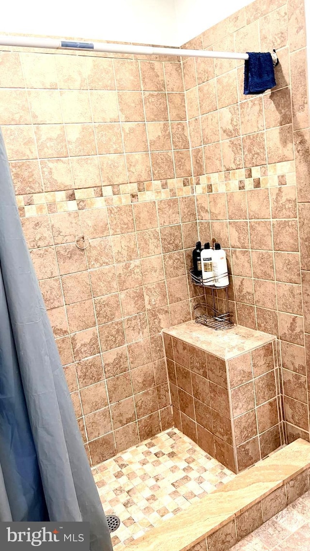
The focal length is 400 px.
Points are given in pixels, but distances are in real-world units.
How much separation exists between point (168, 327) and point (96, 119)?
1205 millimetres

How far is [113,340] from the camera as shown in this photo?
7.13ft

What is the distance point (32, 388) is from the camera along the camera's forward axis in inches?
38.0

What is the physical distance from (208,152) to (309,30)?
2.47ft

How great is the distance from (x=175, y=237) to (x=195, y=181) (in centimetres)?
35

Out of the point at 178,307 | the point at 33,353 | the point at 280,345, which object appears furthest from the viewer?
the point at 178,307

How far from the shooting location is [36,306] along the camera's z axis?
0.98 metres

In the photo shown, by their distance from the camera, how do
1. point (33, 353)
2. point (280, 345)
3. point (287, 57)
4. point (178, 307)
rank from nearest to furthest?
point (33, 353) → point (287, 57) → point (280, 345) → point (178, 307)

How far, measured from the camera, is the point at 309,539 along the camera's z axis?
1574 millimetres

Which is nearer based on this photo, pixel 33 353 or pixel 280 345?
pixel 33 353

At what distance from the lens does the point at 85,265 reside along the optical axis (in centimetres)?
205

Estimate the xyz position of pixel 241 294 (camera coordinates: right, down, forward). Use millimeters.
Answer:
(471, 102, 2182)

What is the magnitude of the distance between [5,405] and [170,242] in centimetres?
150

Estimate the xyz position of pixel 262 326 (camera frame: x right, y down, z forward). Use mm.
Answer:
(561, 265, 2094)

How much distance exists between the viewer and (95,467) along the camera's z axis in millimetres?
2152

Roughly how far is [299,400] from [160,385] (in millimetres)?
789

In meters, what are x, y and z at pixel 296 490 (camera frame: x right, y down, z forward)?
(0.63, 0.95, 1.78)

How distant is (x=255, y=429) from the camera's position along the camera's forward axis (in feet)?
6.54

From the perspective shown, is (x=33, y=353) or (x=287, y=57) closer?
(x=33, y=353)

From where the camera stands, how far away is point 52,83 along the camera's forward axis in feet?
6.17

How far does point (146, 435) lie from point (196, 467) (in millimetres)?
394

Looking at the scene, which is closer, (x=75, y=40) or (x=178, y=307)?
(x=75, y=40)

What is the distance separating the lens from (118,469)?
2111mm
